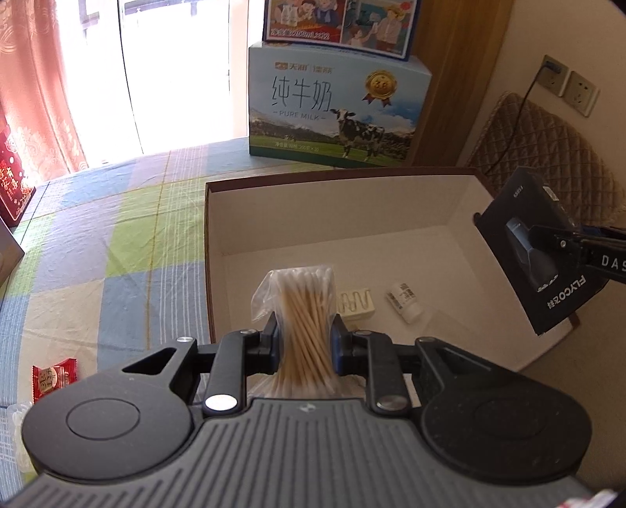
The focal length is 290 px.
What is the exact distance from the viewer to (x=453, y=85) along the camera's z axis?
60.0 centimetres

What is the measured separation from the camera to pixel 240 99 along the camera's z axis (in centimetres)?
144.8

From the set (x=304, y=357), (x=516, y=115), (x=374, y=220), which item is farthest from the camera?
(x=516, y=115)

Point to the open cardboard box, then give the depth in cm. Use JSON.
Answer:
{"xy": [352, 207], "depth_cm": 34.7}

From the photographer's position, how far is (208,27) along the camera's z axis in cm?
108.2

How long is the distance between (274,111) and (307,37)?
0.135 metres

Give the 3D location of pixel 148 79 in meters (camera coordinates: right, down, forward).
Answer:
(-0.826, -0.884, 1.163)

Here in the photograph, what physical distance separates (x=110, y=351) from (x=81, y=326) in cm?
6.0

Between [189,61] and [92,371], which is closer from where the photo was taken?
[92,371]

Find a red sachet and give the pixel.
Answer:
[53,376]

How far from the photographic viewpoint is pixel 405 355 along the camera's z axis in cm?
9.4

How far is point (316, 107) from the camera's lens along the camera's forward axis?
422 mm

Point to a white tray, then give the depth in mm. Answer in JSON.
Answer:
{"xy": [357, 305], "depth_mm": 287}

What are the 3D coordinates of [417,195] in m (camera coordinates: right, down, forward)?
(0.144, -0.070, 0.357)

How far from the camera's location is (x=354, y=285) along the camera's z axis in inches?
13.90

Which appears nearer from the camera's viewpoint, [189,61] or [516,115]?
[516,115]

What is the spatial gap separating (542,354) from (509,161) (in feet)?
1.982

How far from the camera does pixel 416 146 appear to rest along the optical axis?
2.418ft

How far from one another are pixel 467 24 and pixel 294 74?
1.611 ft

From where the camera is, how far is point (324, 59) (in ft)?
1.180
